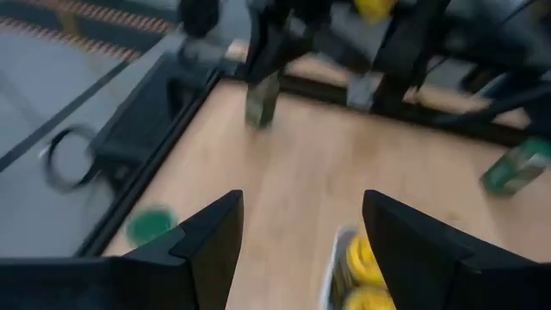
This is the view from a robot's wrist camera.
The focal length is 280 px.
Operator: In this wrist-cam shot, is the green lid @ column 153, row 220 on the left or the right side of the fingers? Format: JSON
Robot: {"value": "left"}
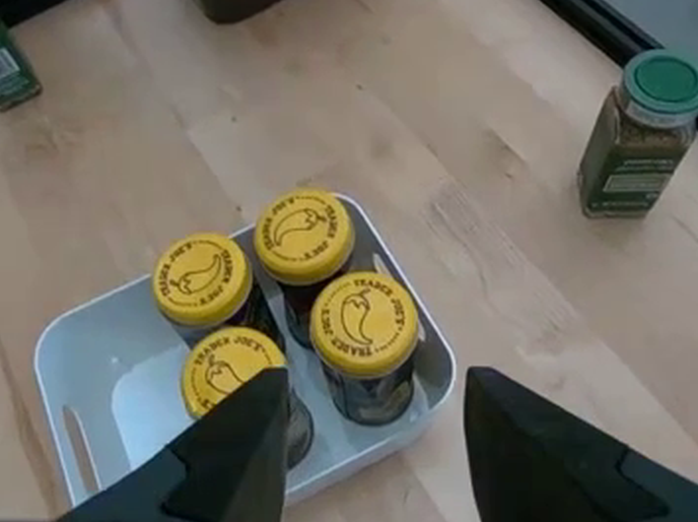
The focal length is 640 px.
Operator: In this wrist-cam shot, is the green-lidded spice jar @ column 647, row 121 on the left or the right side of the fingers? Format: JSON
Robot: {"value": "right"}
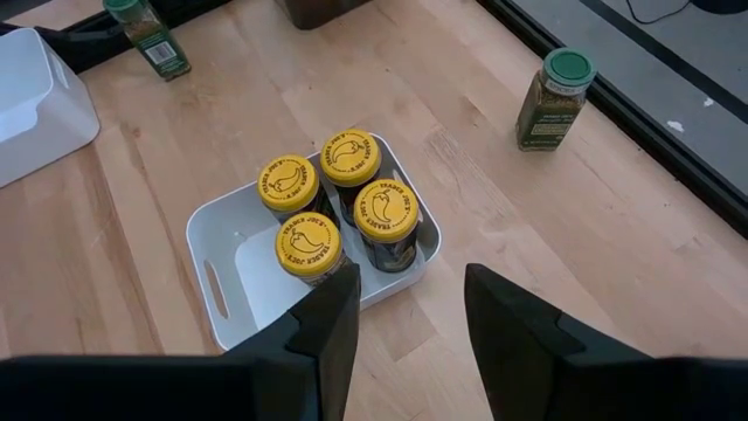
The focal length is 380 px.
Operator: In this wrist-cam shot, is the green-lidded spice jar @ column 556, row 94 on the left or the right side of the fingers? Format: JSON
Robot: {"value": "right"}
